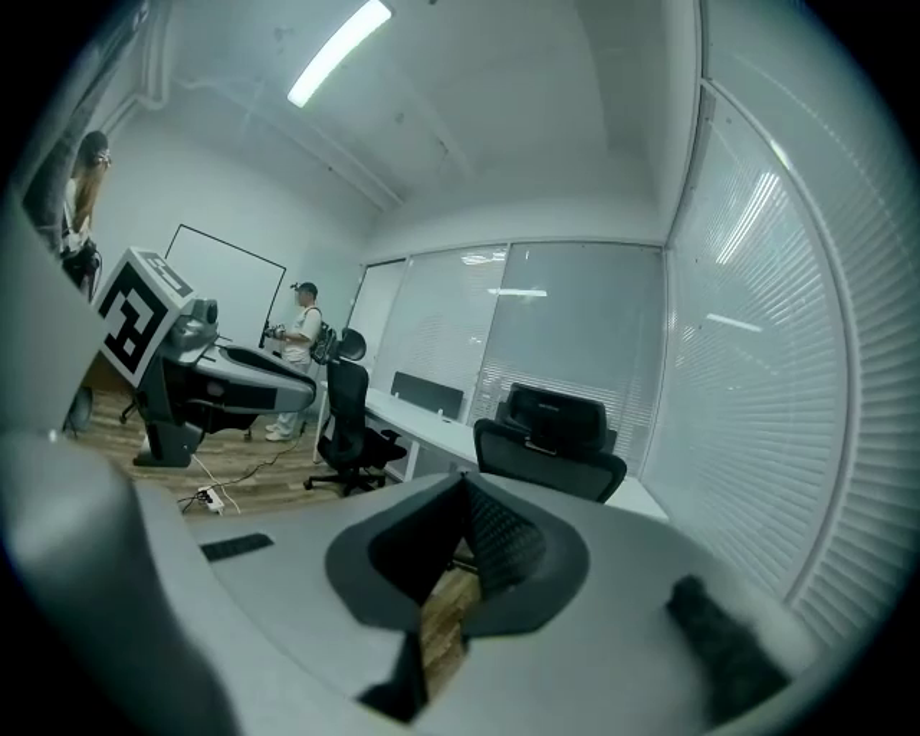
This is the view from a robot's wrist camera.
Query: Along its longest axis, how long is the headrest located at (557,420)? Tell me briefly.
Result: Best guess, 0.335 m.
